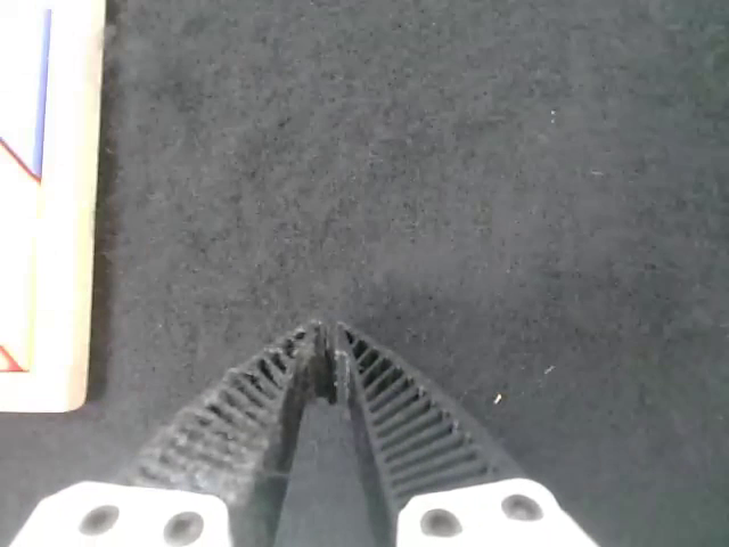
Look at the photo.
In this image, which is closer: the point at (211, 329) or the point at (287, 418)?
point at (287, 418)
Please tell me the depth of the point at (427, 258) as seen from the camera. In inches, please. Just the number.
5.4
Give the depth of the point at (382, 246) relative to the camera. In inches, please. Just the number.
5.4
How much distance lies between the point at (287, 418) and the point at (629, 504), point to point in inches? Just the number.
3.6
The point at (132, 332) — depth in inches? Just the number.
5.5
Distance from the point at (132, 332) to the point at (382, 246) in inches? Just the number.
2.8
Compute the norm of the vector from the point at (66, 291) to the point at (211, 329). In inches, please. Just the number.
1.6
